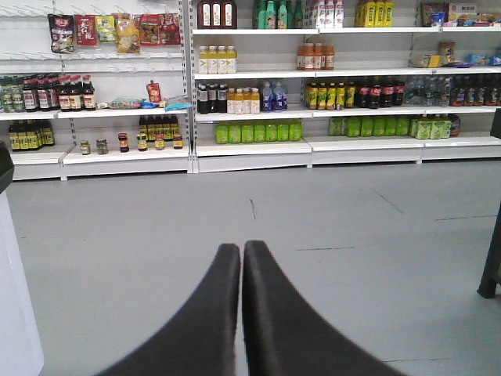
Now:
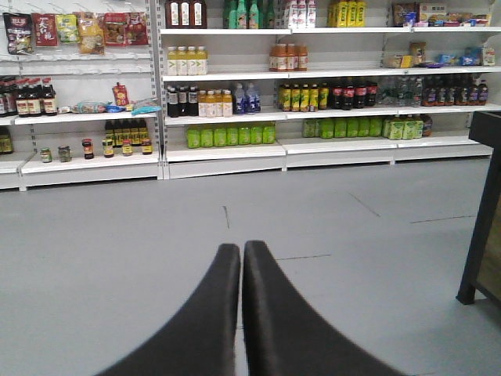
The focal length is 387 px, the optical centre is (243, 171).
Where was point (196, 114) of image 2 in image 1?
[225, 111]
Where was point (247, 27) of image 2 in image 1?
[276, 27]
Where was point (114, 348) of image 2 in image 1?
[149, 322]
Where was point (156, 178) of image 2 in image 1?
[186, 171]
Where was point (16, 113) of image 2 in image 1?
[59, 107]
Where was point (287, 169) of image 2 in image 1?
[313, 166]
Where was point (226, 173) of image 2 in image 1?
[253, 168]
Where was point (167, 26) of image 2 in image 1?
[198, 26]
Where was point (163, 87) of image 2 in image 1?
[194, 85]
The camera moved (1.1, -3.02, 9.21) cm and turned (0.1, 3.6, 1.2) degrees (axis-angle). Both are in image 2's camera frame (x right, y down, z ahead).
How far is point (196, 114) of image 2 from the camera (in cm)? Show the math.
Same point in image 1: (225, 111)
Lens distortion: small
Corrected for the turn = (225, 111) rotated by (-0.1, -3.6, -1.2) degrees = (199, 112)
Disparity in x = 199 - 196 = 3 px, too small to triangulate
Depth: about 276.8 cm
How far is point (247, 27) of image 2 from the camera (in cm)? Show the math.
Same point in image 1: (276, 27)
Lens distortion: small
Corrected for the turn = (276, 27) rotated by (-0.1, -3.6, -1.2) degrees = (249, 28)
Disparity in x = 249 - 247 = 2 px, too small to triangulate
Depth: about 259.4 cm
